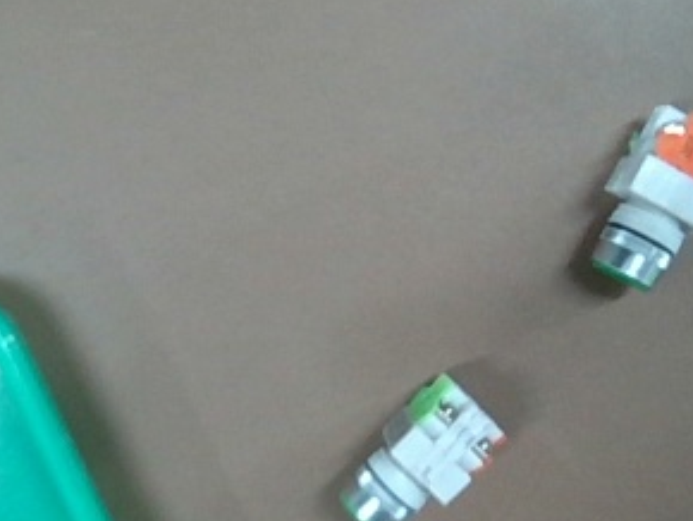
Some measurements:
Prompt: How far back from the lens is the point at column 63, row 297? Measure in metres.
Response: 0.361

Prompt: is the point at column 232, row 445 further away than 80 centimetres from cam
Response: no

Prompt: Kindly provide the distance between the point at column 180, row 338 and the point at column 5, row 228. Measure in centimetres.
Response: 7.9

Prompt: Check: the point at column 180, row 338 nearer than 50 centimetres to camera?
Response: yes

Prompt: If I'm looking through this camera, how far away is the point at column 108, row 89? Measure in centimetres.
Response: 35.6

